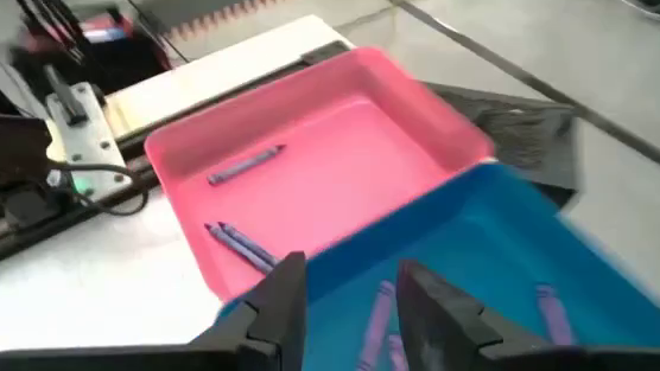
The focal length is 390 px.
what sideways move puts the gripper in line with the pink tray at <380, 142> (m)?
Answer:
Right: 0.055 metres.
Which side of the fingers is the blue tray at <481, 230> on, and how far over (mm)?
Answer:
Right: 136 millimetres.
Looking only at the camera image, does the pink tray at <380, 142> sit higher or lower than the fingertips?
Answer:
Higher.
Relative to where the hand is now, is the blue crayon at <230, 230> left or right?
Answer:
Left.
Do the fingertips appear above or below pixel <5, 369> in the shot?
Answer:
Above.
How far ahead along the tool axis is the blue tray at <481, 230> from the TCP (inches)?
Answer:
Approx. 8.7 inches.
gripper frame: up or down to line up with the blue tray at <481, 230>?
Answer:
Down.
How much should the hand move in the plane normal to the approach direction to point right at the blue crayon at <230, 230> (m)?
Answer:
Left: 0.091 metres, down: 0.086 metres.
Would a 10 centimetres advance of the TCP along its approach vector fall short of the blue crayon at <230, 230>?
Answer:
Yes.
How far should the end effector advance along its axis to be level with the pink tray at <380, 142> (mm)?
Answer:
Approx. 313 millimetres.
